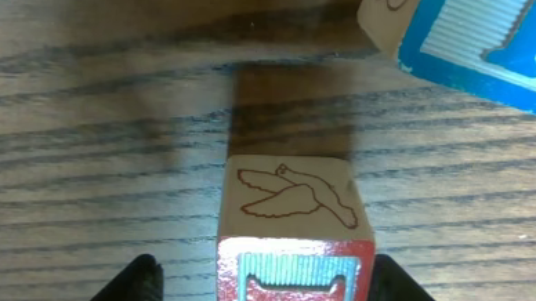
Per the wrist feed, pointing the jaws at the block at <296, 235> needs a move up.
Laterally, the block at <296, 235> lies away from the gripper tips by 0.009 m to the right.
